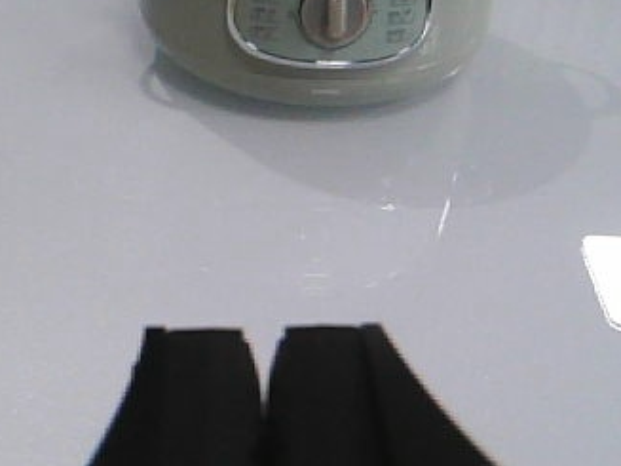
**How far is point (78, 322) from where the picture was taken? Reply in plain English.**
Point (78, 322) appears at a camera distance of 43.9 cm.

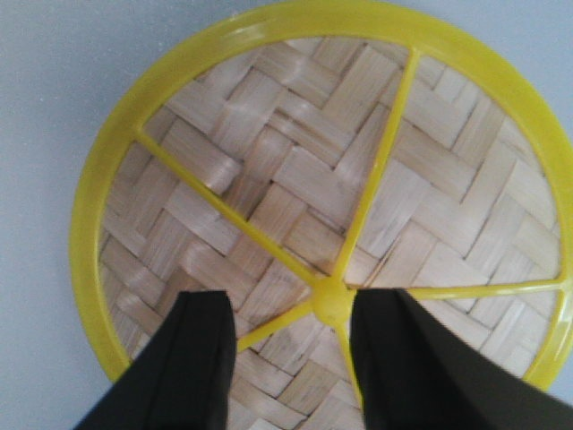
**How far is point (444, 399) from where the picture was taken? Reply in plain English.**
Point (444, 399) appears at a camera distance of 7.4 cm.

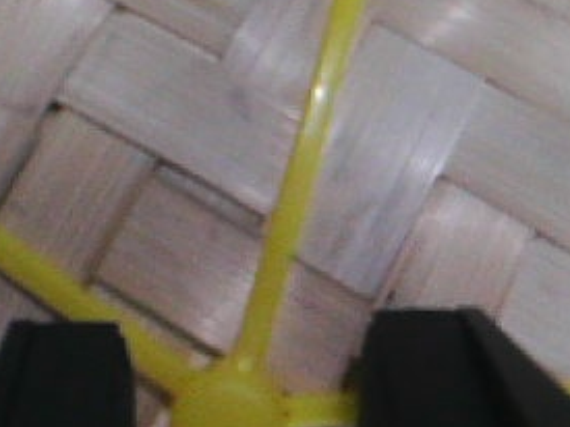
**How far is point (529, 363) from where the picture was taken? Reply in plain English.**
Point (529, 363) appears at a camera distance of 10.2 cm.

